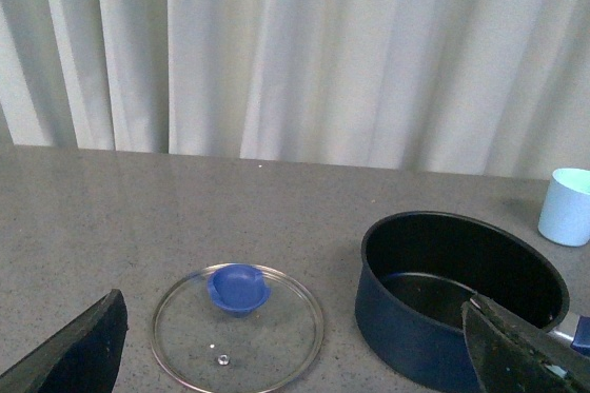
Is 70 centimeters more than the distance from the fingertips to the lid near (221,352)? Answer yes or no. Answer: Yes
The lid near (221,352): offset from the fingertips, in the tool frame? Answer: Left: 4 centimeters / down: 23 centimeters / forward: 20 centimeters
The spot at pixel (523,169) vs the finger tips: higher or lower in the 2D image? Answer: Higher
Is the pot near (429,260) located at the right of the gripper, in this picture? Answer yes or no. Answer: Yes
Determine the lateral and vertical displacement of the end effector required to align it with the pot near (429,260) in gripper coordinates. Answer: Right: 19 centimeters / down: 20 centimeters
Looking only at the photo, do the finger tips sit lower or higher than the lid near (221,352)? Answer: Higher
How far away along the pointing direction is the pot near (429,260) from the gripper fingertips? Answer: About 30 centimeters
